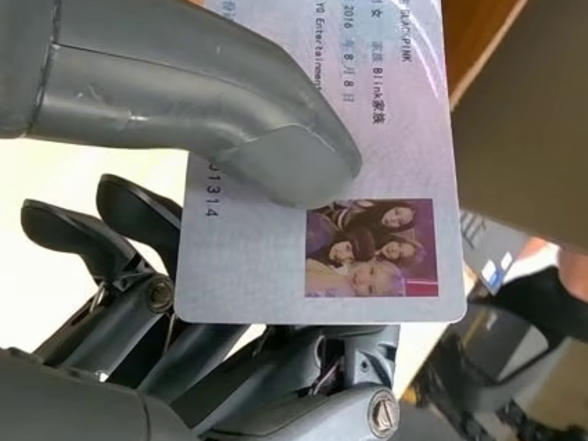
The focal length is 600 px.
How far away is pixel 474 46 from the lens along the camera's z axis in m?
0.23

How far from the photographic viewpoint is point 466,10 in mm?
234

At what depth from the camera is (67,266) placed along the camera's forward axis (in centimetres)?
33.0

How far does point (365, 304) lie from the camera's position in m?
0.12
